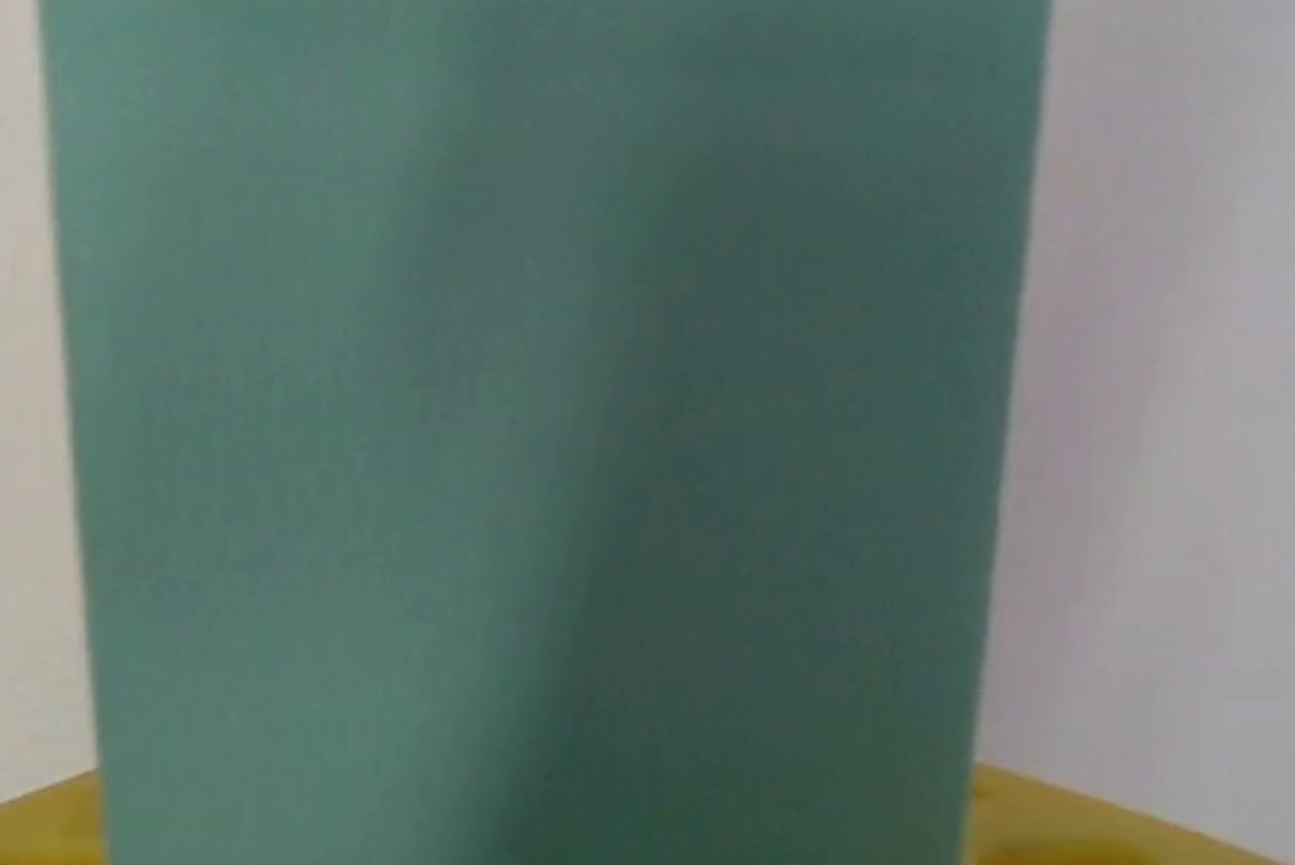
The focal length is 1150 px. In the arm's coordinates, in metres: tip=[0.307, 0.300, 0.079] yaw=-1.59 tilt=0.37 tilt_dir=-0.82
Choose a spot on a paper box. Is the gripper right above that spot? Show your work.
Paper box: at (546, 373)
Spot straight below the gripper: (417, 517)
Offset right in the image ≈ -0.009 m (as if seen from straight overhead; perspective puts the point's pixel right of the landing spot)
Offset up in the image ≈ 0.042 m
Image right, in the arm's axes = (cos(yaw), sin(yaw)) = (cos(-1.59), sin(-1.59)) = (-0.019, -1.000)
Image up, in the arm's axes = (-sin(yaw), cos(yaw)) = (1.000, -0.019)
Move = offset right × image right + offset up × image up = -0.009 × (-0.019, -1.000) + 0.042 × (1.000, -0.019) = (0.042, 0.008) m
Goal = tip + move = (0.307, 0.300) + (0.042, 0.008) = (0.349, 0.308) m
Length of the move = √(0.042² + 0.008²) = 0.043 m
Lined up (within 0.02 m)? 0.043 ≥ 0.02, so no
